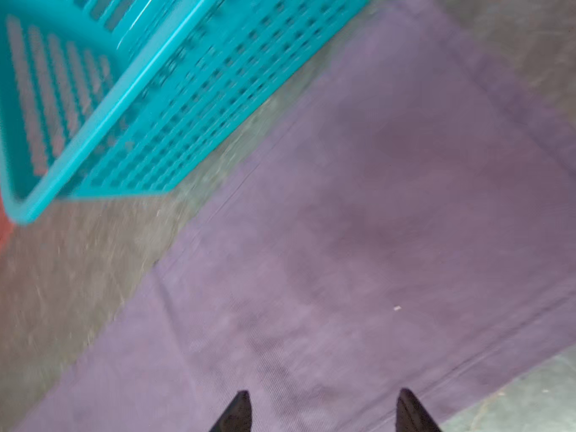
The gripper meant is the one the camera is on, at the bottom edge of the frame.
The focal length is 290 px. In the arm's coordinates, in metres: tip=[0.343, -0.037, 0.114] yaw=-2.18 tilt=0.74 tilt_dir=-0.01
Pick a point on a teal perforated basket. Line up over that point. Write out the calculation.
Teal perforated basket: at (119, 85)
Spot straight below the gripper: (388, 348)
Offset right in the image ≈ -0.108 m
Offset up in the image ≈ 0.134 m
Image right, in the arm's axes = (cos(yaw), sin(yaw)) = (cos(-2.18), sin(-2.18)) = (-0.572, -0.820)
Image up, in the arm's axes = (-sin(yaw), cos(yaw)) = (0.820, -0.572)
Move = offset right × image right + offset up × image up = -0.108 × (-0.572, -0.820) + 0.134 × (0.820, -0.572) = (0.172, 0.012) m
Goal = tip + move = (0.343, -0.037) + (0.172, 0.012) = (0.515, -0.025) m
Distance to move = √(0.172² + 0.012²) = 0.172 m
Lined up before moving (within 0.02 m)? 0.172 ≥ 0.02, so no
